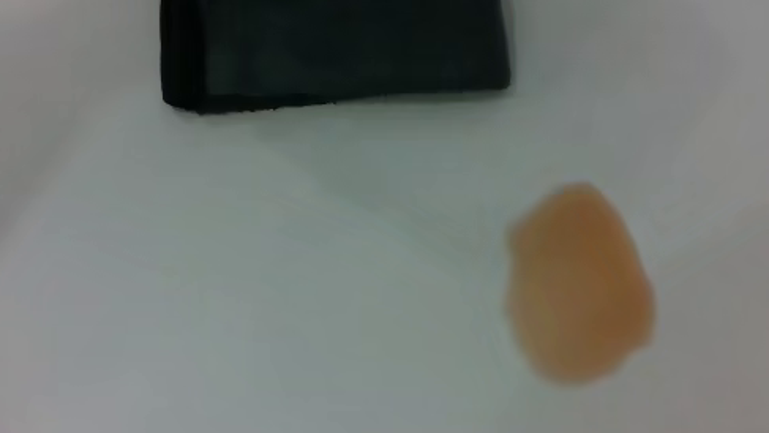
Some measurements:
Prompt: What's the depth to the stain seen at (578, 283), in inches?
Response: 9.9 in

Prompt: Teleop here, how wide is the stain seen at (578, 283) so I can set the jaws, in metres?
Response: 0.038 m

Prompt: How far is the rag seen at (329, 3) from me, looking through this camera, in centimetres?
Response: 28.5 cm

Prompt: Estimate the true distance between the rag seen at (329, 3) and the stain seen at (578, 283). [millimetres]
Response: 112 mm

